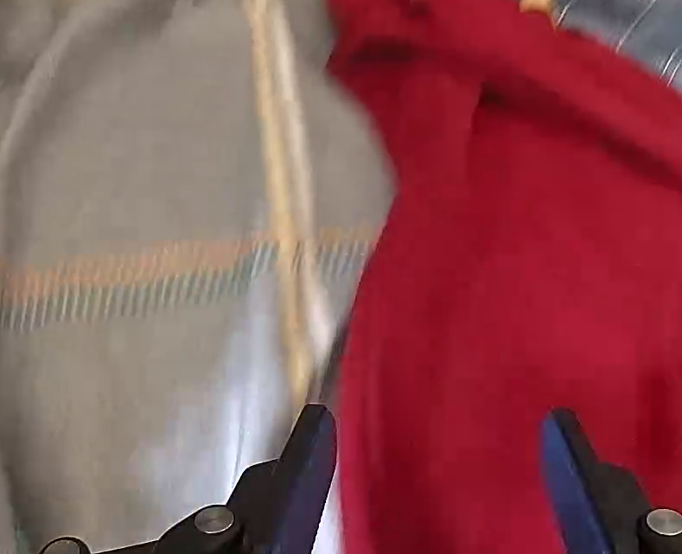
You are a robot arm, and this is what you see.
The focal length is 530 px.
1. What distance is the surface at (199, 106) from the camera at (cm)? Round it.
Approximately 22 cm.
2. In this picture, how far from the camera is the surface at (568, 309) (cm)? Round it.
Approximately 21 cm.
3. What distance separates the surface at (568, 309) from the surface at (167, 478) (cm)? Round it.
Approximately 17 cm.
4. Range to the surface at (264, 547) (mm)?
Approximately 74 mm.
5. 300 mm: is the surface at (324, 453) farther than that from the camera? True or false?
False.
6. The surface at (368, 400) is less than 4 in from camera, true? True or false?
False.
